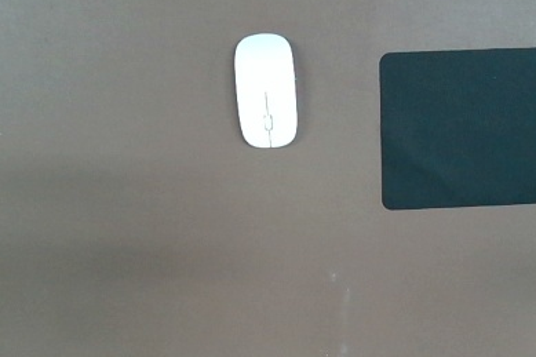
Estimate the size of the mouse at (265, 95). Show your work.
True span ≈ 11.4 cm
Opposite edges: (262, 33), (269, 147)
Span in the image = √((269 - 262)² + (147 - 33)²) = 114 px
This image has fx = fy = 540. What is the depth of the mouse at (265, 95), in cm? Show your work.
Depth = focal length · true span / span in the image = 540 · 11.4 / 114 = 54.0 cm
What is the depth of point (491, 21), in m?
0.534
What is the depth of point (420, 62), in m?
0.540
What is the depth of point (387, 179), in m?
0.560
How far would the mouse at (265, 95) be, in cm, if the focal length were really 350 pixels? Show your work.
Depth = focal length · true span / span in the image = 350 · 11.4 / 114 = 35.0 cm
